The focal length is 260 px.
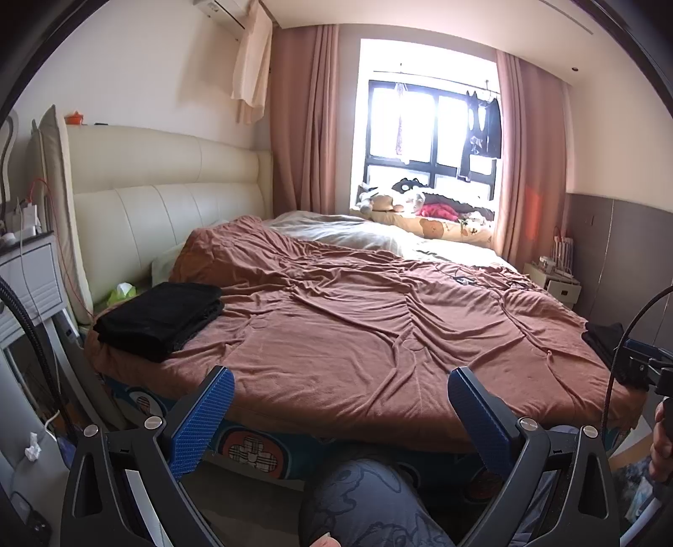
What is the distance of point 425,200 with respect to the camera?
1985 mm

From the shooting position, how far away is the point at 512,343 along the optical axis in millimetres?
586

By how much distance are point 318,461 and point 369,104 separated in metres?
2.787

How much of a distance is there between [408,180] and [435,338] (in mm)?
2205

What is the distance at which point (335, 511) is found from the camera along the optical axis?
9.43 inches

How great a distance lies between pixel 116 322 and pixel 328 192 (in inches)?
67.57

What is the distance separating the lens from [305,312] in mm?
721

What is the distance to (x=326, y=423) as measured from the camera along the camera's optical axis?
0.373 metres

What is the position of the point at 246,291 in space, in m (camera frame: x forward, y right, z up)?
(0.801, -0.295, 0.003)

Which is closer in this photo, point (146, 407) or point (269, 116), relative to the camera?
point (146, 407)

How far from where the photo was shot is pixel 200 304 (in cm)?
55.1

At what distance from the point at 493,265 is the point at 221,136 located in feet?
5.930

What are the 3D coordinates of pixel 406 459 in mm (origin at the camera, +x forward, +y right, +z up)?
(379, 122, -296)

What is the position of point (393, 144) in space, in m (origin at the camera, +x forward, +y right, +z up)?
(2.261, 0.560, 1.477)

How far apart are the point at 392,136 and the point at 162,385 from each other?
2.677m

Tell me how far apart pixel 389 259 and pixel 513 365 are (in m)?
0.835

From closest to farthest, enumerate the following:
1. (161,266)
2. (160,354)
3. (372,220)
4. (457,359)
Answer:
(160,354)
(457,359)
(161,266)
(372,220)

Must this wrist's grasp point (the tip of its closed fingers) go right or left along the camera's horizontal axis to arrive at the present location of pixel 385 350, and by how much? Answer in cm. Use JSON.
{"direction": "right", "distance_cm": 10.6}

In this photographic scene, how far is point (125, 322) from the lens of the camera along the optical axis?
1.346ft

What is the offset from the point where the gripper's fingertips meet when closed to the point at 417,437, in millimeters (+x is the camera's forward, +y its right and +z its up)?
(229, 129, -201)

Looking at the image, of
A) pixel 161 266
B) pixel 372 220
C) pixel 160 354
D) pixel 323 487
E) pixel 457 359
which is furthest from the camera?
pixel 372 220

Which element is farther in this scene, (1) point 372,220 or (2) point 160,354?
(1) point 372,220

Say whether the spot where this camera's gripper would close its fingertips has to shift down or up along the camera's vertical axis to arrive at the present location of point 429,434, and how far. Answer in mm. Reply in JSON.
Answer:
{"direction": "down", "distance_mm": 195}

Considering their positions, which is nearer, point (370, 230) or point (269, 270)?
point (269, 270)

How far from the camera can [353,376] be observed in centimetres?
46.6

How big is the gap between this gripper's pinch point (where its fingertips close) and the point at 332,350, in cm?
43.4

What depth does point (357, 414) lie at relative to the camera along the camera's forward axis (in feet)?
1.231
